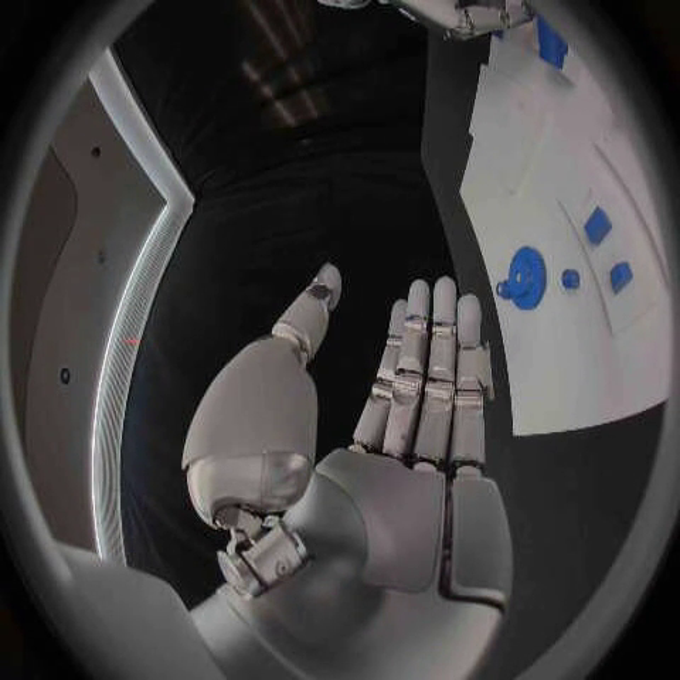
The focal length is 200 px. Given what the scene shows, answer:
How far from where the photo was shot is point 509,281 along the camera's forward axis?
6.88 inches

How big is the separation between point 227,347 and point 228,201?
868 millimetres

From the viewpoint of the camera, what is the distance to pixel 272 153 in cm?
95.3

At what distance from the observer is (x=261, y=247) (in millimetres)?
875

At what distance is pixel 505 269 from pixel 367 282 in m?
0.55

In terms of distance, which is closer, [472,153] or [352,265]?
[472,153]

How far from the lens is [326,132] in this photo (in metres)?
0.85

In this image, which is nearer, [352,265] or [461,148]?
[461,148]

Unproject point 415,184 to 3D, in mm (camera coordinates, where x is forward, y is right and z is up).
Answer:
(795, 363, 610)

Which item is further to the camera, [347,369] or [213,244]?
[213,244]

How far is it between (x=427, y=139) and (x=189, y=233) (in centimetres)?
156.8

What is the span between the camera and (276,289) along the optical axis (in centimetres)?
79.4

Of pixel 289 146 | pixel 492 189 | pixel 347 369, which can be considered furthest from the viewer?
pixel 289 146

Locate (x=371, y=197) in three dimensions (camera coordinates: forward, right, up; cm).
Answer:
(81.6, 14.1, 53.8)

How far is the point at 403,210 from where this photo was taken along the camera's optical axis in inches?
30.42

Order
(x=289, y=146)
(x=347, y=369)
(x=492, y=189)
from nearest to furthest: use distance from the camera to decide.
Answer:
1. (x=492, y=189)
2. (x=347, y=369)
3. (x=289, y=146)

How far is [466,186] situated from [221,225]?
1287mm

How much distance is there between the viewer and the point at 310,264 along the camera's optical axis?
0.79 m

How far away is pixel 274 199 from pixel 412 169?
77.3cm

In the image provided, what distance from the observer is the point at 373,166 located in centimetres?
86.3

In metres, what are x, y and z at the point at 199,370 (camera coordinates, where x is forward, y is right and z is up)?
(0.781, -0.698, -0.124)

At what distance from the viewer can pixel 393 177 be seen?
82.4cm

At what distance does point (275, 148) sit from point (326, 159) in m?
0.34
